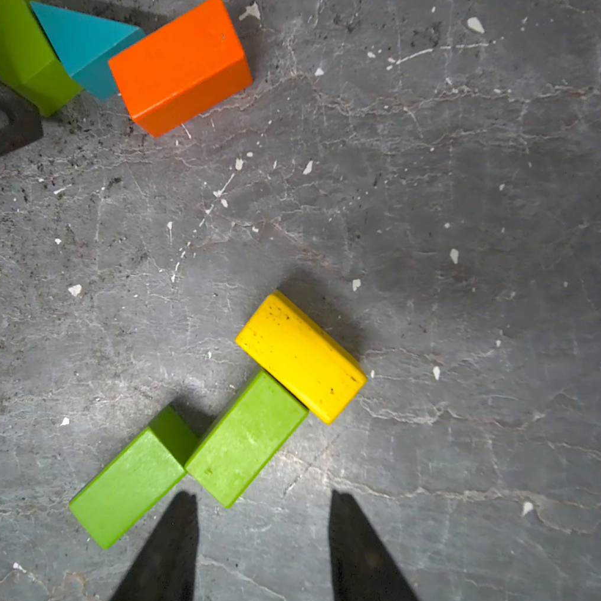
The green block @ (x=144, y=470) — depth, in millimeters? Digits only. 194
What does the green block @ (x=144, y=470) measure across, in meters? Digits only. 0.029
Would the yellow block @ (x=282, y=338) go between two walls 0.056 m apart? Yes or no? yes
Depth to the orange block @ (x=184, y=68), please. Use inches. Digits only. 7.1
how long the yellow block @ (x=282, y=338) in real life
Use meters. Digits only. 0.058
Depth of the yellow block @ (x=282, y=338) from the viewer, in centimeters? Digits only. 18.6
